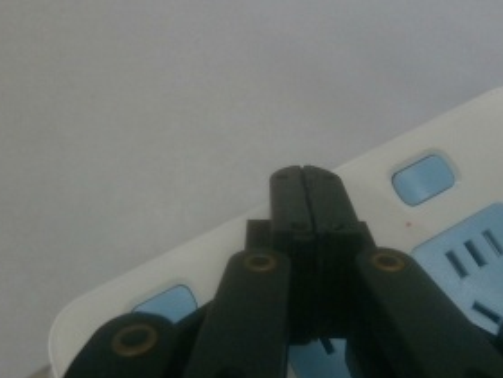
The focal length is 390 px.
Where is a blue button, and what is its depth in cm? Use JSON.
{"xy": [424, 177], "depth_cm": 11.7}
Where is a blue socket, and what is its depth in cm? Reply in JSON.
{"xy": [498, 269], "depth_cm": 10.7}
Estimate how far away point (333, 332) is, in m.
0.08
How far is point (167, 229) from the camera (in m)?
0.14
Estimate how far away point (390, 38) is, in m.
0.17
